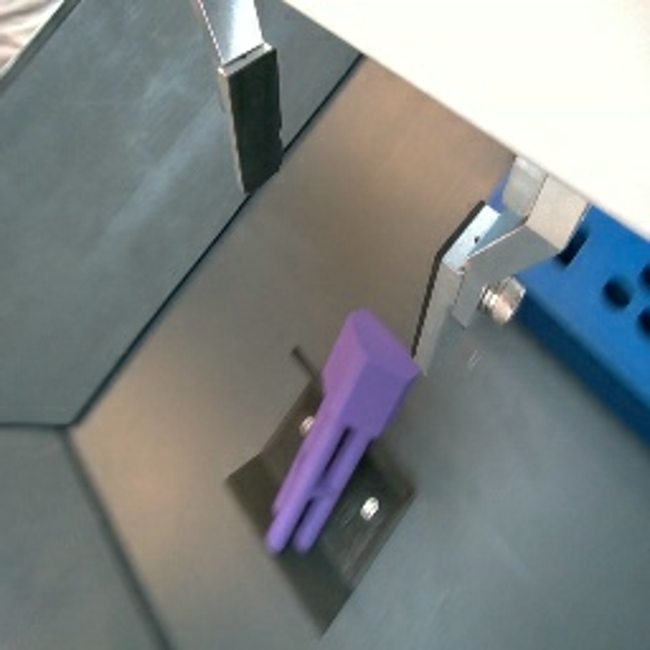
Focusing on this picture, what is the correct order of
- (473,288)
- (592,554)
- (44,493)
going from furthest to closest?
(44,493) > (592,554) > (473,288)

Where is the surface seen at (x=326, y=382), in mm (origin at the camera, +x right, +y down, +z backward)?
(6, 30, -275)

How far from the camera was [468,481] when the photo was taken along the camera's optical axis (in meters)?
0.326

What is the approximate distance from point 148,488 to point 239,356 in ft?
0.434

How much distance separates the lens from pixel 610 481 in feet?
0.995

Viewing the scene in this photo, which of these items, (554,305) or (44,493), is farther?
(44,493)

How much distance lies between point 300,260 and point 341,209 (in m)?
0.059

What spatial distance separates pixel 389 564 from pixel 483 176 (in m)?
0.286

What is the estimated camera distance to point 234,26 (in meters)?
0.129

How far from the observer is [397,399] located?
0.256 metres

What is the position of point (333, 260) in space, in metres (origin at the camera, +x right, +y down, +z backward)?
(0.017, -0.049, -0.403)

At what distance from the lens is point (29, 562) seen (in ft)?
1.134

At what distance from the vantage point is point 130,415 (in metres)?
0.414

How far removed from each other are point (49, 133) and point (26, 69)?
43 millimetres

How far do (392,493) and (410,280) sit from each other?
0.149 m

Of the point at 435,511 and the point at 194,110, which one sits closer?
the point at 435,511

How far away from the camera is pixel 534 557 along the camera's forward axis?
0.994ft

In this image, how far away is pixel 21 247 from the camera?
1.255 feet

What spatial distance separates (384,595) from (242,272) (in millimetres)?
268

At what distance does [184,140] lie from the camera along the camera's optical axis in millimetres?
410

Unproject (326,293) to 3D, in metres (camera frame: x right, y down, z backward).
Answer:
(0.009, -0.024, -0.396)

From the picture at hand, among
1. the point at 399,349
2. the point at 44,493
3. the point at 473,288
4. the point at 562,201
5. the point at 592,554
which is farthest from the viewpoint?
the point at 44,493
